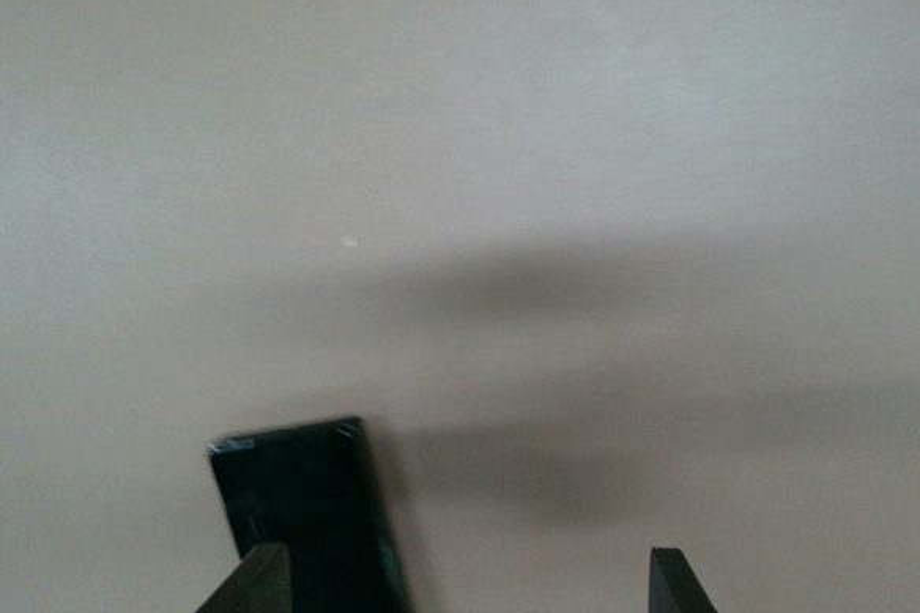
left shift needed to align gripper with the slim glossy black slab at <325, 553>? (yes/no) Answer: Yes.
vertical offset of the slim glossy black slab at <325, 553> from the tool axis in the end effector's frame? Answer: Shift 4.7cm down.
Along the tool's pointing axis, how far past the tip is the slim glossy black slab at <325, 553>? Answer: Still 10.3cm.
